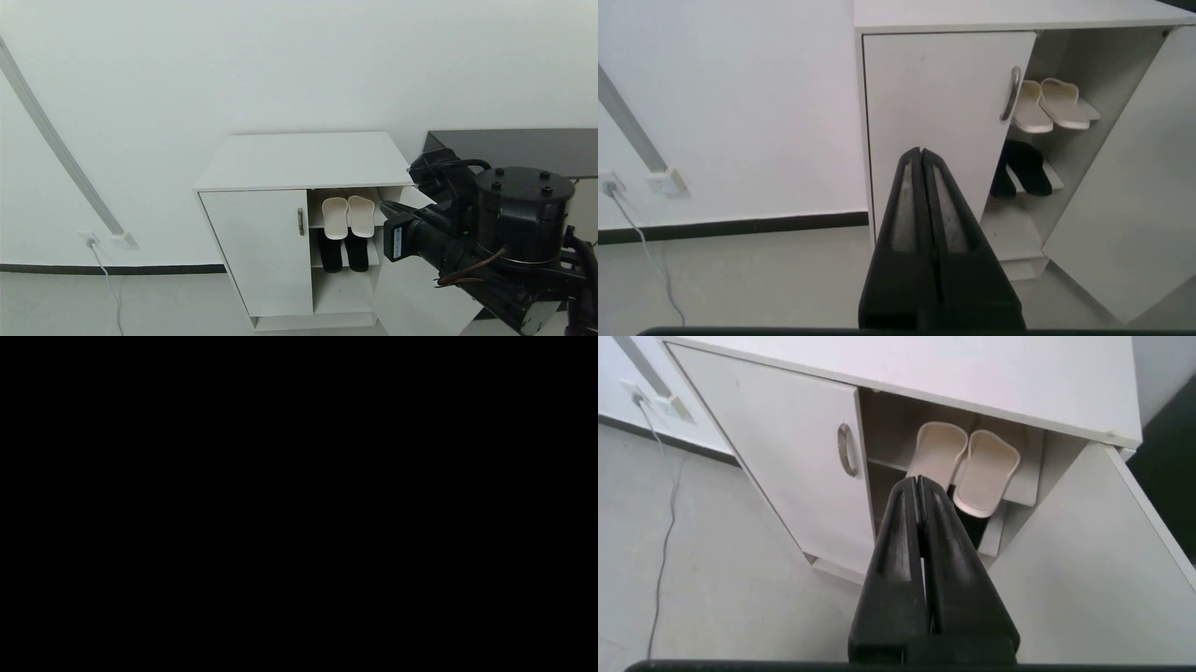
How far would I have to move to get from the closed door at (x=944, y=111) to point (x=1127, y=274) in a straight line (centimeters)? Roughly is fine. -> 52 centimeters
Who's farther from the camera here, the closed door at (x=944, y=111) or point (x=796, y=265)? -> point (x=796, y=265)
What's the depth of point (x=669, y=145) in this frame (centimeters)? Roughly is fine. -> 72 centimeters
